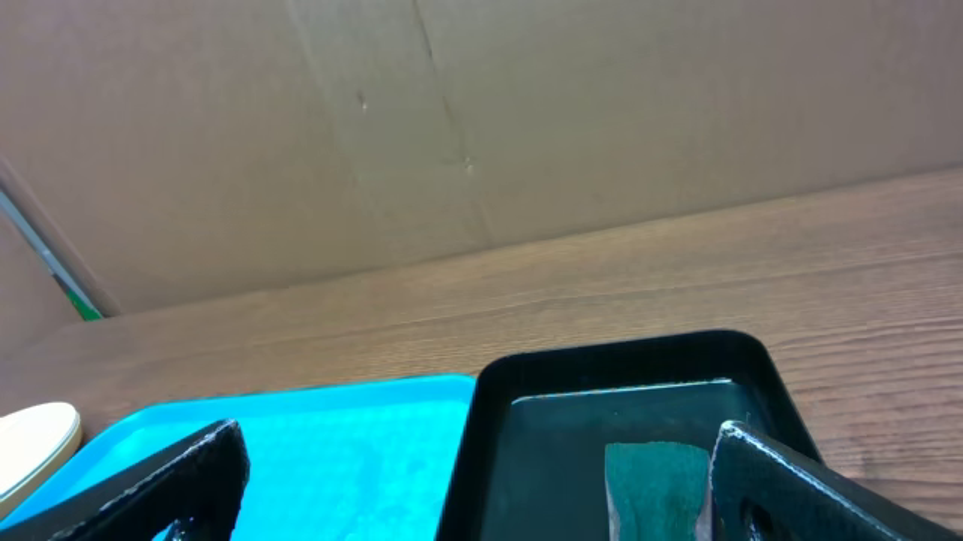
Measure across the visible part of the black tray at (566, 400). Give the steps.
Physical size ≈ 19.0 cm
Edge pixels: (457, 459), (799, 418)
Size in the image = √((799 - 457)² + (459 - 418)²) = 344 px
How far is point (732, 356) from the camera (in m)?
0.317
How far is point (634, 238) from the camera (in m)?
0.571
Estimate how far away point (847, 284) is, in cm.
38.9
